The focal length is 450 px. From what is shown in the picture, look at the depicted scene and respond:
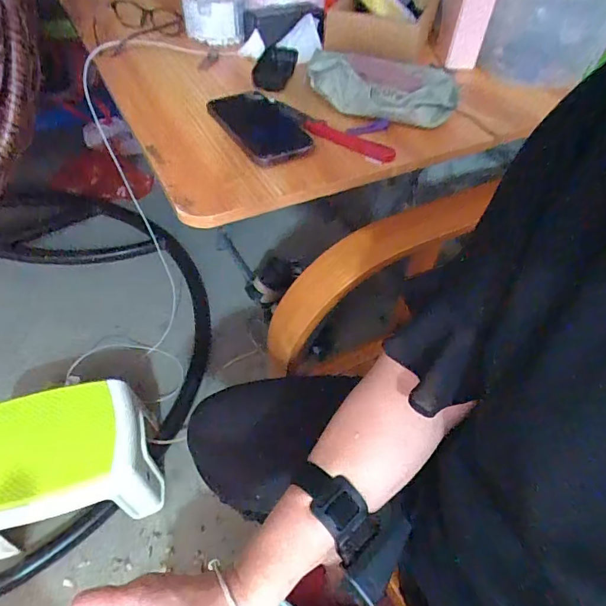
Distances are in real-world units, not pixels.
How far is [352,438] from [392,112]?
430 mm

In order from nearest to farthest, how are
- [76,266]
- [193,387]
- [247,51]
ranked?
[247,51], [193,387], [76,266]

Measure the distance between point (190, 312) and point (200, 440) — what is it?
0.666 m

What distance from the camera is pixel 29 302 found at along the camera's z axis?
128.7cm

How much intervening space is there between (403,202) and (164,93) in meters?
0.615

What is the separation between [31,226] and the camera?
4.371 feet

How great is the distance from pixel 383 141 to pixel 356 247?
0.461 ft

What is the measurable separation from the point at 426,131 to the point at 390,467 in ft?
1.381

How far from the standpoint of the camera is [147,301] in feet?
4.405

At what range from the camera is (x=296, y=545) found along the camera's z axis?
1.059ft

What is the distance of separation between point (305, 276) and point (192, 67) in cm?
38.6

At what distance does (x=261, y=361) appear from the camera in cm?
110.2

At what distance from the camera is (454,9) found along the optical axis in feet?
2.246

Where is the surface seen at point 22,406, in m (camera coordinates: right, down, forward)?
(-0.502, 0.186, 0.797)

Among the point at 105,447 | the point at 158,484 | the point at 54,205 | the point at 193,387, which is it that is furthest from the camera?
the point at 54,205

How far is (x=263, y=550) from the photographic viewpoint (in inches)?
12.56

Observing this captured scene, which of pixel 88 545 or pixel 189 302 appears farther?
pixel 189 302

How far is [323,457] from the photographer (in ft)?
1.193

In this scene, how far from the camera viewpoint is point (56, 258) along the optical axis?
1.313 metres

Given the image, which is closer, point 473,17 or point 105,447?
point 473,17

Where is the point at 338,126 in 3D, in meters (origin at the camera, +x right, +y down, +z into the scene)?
(0.046, -0.231, 0.584)

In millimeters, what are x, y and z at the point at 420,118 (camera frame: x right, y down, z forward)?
(152, -240, 578)

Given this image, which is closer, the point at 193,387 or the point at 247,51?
the point at 247,51
